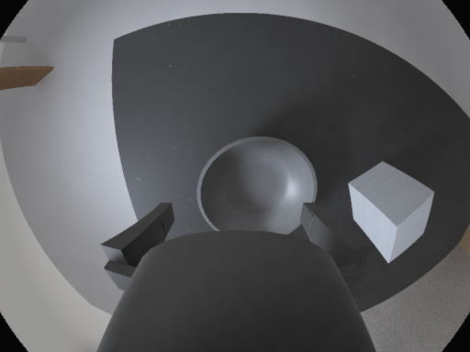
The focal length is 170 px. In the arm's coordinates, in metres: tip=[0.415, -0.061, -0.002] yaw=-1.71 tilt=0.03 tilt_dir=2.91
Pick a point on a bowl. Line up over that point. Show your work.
Bowl: pixel (256, 186)
Spot straight below the gripper: (237, 180)
Offset right in the picture ~ 0.018 m
Offset up in the picture ~ -0.007 m
Picture right, in the arm's axes = (cos(yaw), sin(yaw)) = (cos(-1.71), sin(-1.71)) = (-0.139, -0.990)
Picture up, in the arm's axes = (-sin(yaw), cos(yaw)) = (0.990, -0.139)
Move = offset right * picture right + offset up * picture up = 0.018 * (-0.139, -0.990) + (-0.007) * (0.990, -0.139) = (-0.009, -0.017) m
Goal = tip + move = (0.415, -0.061) + (-0.009, -0.017) = (0.406, -0.078) m
Length of the move = sqrt((-0.009)**2 + (-0.017)**2) = 0.019 m
Lined up before moving (within 0.02 m)? 0.019 < 0.02, so yes
